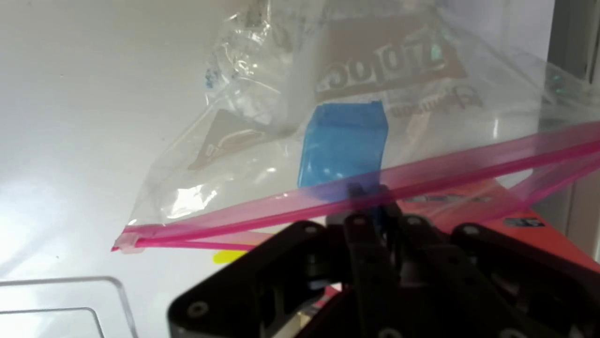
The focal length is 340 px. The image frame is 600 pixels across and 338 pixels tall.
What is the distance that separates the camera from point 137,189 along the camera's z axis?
0.34 meters

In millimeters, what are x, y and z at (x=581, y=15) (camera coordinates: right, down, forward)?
(259, -144, 320)

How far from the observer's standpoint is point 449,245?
0.10 meters

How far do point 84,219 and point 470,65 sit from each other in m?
0.40

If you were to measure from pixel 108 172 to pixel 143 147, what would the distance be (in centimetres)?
4.6

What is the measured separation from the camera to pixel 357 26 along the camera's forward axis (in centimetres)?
27.5

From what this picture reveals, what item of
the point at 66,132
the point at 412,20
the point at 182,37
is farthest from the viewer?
the point at 66,132

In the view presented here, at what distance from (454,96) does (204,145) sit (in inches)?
8.83

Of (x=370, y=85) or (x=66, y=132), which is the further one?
(x=66, y=132)

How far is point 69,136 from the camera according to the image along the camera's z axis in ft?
1.07

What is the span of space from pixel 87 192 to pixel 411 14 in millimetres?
344

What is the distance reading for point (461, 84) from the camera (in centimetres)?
28.5

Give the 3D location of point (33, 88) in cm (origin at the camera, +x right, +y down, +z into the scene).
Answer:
(-24.4, -7.4, 31.1)

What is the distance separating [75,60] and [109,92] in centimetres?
3.7

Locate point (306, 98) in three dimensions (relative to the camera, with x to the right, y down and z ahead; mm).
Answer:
(3, -61, 293)

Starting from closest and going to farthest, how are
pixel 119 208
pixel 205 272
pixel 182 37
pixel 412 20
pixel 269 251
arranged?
pixel 269 251, pixel 412 20, pixel 182 37, pixel 119 208, pixel 205 272

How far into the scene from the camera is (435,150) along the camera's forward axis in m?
0.30

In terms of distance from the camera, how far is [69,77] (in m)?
0.31

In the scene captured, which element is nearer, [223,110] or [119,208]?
[223,110]

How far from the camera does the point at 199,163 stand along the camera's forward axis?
32.4 centimetres

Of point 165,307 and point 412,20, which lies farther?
point 165,307

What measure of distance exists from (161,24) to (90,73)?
0.260 feet

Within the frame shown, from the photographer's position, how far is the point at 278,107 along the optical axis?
30.0 centimetres
